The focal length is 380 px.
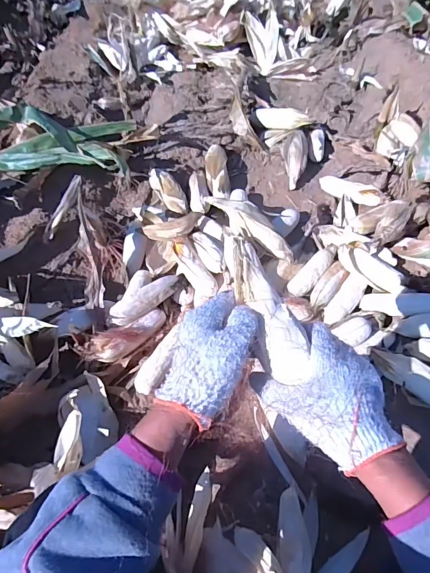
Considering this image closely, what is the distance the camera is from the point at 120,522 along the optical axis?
264mm

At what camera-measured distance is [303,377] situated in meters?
0.351

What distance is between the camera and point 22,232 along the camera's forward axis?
96.0 cm

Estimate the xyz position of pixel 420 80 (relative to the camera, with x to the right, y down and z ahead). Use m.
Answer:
(0.717, -0.719, 1.307)

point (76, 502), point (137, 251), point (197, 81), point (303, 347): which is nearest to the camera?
point (76, 502)

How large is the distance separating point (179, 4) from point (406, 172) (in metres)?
1.184

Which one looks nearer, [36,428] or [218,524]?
[218,524]

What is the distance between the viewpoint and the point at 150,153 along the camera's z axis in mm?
1275

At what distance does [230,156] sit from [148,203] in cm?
31.9

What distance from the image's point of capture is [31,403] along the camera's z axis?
73.0 cm

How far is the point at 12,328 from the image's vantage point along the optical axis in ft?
2.394

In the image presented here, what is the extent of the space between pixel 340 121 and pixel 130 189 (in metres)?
0.773

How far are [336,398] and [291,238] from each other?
732mm

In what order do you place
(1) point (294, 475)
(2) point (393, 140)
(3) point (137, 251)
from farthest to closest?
(2) point (393, 140), (3) point (137, 251), (1) point (294, 475)

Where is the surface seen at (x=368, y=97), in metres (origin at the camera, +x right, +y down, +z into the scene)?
(0.565, -0.697, 1.379)

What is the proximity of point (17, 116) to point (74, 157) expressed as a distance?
21.1 centimetres

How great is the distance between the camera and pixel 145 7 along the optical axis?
5.094ft

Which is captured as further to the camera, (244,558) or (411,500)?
(244,558)

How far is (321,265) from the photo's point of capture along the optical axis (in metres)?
0.930

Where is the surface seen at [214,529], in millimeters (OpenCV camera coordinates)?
(-2, 414, 638)

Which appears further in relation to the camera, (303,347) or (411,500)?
(303,347)

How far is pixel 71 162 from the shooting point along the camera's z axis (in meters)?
1.072

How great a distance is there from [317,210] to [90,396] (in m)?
0.790
